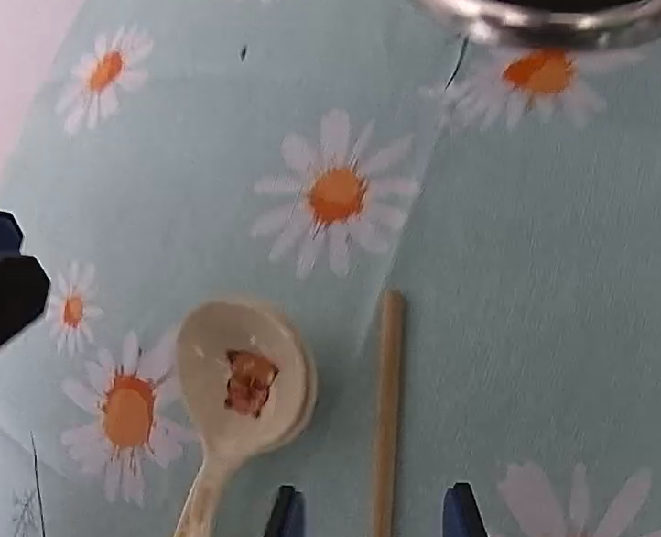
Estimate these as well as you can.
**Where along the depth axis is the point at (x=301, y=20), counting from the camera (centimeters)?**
roughly 20.5 cm

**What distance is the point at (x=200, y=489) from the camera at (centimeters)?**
roughly 16.0 cm

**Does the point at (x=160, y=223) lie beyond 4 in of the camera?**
yes

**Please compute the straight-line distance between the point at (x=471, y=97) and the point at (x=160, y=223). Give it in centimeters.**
roughly 11.8 cm

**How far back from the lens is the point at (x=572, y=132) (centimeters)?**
roughly 15.2 cm

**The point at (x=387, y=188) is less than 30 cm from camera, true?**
yes

